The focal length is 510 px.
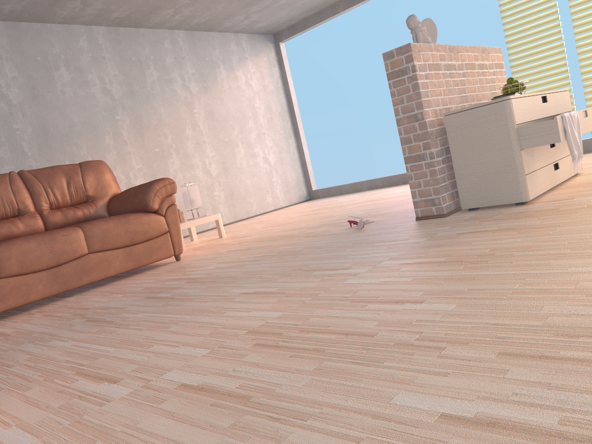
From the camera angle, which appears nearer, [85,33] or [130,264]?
[130,264]

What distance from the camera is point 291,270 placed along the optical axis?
2557 millimetres

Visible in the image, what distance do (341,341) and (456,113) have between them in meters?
2.07

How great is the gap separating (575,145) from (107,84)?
462cm

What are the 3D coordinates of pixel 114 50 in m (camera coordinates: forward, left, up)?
(5.64, 2.00, 1.89)

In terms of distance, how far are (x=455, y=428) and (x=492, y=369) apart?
0.22 m

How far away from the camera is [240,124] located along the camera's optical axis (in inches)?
270

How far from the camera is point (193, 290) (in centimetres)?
262

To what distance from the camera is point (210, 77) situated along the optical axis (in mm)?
6563

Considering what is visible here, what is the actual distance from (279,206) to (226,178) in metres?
0.98

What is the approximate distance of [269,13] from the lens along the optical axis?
645 centimetres

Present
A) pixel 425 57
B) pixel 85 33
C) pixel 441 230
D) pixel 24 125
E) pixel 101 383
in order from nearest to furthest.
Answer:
pixel 101 383
pixel 441 230
pixel 425 57
pixel 24 125
pixel 85 33

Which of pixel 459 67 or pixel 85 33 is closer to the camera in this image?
pixel 459 67

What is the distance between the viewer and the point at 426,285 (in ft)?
5.69

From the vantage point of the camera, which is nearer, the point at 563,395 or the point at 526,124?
the point at 563,395

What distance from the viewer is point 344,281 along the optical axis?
207cm

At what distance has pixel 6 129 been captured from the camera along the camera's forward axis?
4.78 meters

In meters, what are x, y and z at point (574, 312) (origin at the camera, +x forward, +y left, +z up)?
(1.22, -0.66, -0.22)

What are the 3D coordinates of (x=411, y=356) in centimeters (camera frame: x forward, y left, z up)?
(118, -27, -31)

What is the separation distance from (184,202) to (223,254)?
1499 mm

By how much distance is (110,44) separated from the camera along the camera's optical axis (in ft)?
18.4

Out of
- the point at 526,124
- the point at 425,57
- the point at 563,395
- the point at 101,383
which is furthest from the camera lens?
the point at 526,124

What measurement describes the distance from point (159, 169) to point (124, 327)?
3.99m
